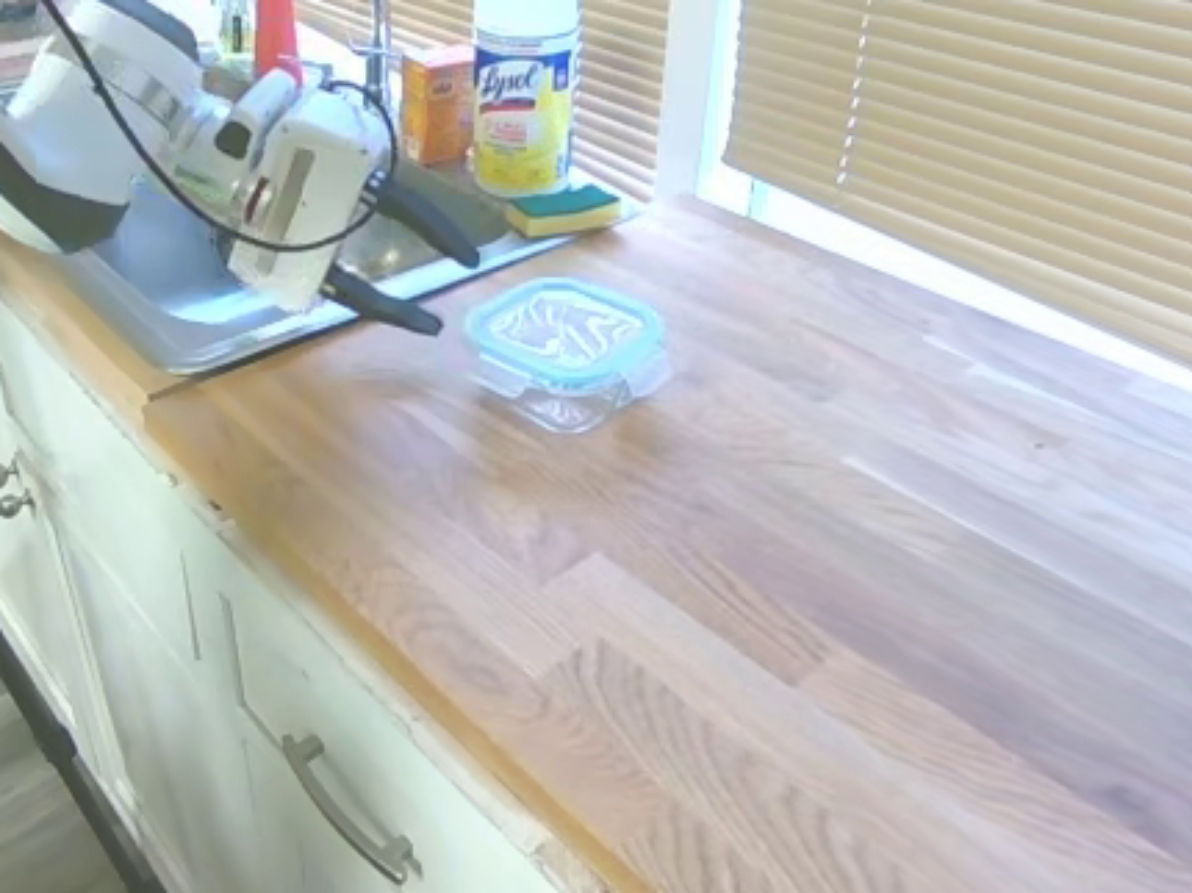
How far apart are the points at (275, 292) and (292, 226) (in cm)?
7.8
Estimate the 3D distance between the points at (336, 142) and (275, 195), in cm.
8.6
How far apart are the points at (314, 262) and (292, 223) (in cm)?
3.7
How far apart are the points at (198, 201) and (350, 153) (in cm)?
13.0
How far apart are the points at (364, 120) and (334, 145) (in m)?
0.03
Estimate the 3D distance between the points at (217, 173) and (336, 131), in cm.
9.9
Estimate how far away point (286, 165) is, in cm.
79.4
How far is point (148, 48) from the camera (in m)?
0.71
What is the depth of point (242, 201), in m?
0.81
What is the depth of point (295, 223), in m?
0.83
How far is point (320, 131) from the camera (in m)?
0.76
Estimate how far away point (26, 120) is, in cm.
69.3
